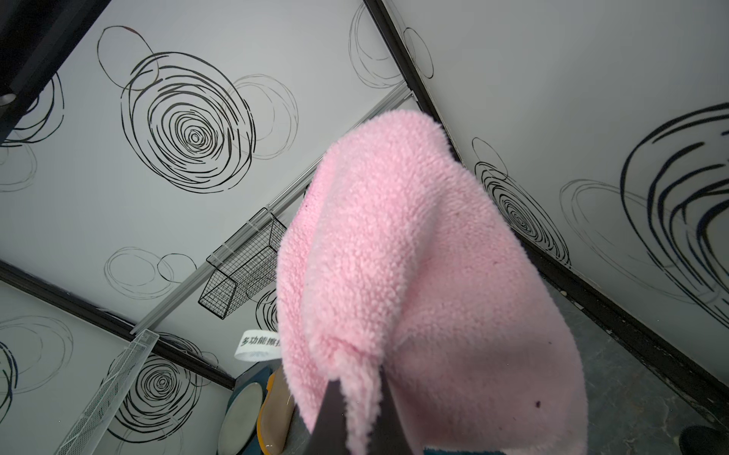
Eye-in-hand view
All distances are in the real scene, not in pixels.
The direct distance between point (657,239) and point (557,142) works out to 0.156 meters.
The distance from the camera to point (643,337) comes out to 0.443 meters.
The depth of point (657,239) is 0.307 meters.
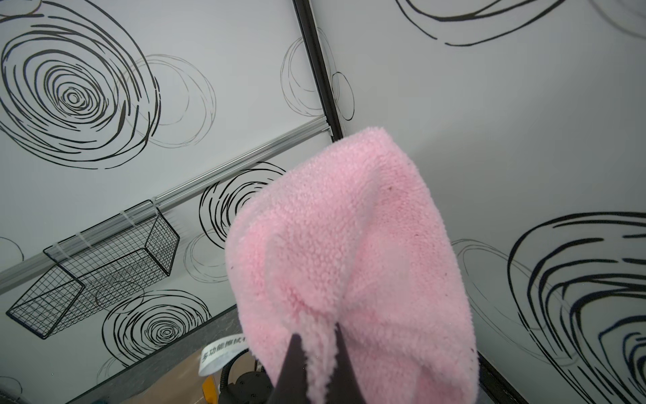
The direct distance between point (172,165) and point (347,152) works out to 0.621 meters.
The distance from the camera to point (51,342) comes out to 0.672 meters.
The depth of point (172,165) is 0.587 meters.
